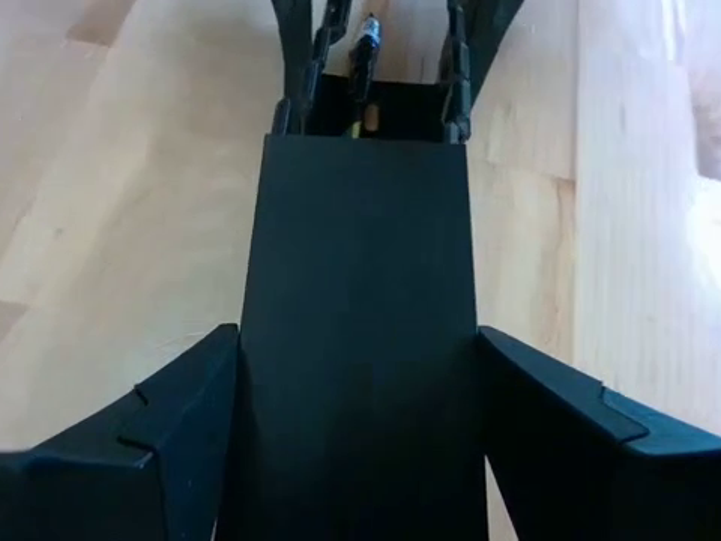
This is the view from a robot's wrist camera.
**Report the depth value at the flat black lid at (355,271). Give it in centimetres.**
Roughly 9.2 centimetres from the viewpoint.

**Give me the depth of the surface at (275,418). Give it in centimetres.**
Maybe 8.2 centimetres.

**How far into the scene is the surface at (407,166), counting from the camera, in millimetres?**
Maybe 102 millimetres.

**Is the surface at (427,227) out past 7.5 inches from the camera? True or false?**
False.

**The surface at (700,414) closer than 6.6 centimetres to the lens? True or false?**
False.

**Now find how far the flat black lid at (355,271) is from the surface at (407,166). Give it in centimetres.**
Roughly 2.6 centimetres in a straight line.

